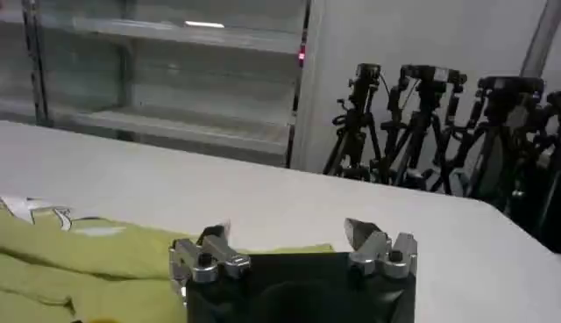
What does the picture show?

A gripper is held over a white table with a yellow-green cloth on it, with shelves and black tripods in the background.

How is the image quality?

The image is somewhat soft and grainy, but the main objects are easy to make out.

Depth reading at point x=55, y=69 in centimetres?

107.9 centimeters.

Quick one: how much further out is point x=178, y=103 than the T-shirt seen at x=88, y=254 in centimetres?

115.8 centimeters.

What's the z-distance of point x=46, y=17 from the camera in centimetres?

102.4 centimeters.

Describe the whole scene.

A white table fills the middle of the view, with a crumpled yellow-green cloth lying on it at the lower left. A black gripper with metal-jointed fingers reaches in from the bottom edge. Behind the table are empty-looking shelves on the left and a group of black tripods on the right.

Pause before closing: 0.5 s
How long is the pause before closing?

The pause before closing is 0.5 s.

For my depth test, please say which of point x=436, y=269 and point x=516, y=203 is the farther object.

Point x=516, y=203.

